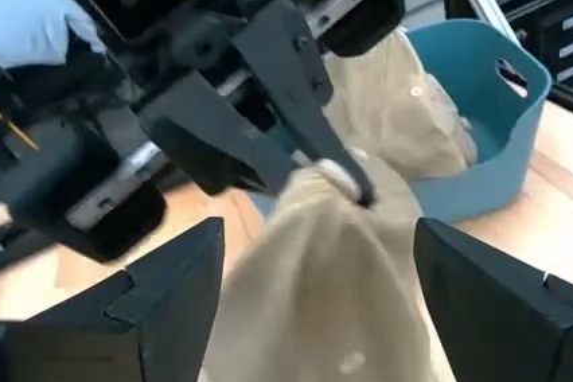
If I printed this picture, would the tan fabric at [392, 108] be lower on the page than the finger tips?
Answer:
no
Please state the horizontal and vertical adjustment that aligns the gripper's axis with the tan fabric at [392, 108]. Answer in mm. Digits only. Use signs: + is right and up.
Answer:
+74, -24
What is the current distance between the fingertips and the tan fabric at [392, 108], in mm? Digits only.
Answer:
253
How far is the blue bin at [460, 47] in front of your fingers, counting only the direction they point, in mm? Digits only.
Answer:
365
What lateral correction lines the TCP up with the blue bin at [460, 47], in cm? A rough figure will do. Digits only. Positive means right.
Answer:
+17
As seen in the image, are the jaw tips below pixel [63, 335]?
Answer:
no
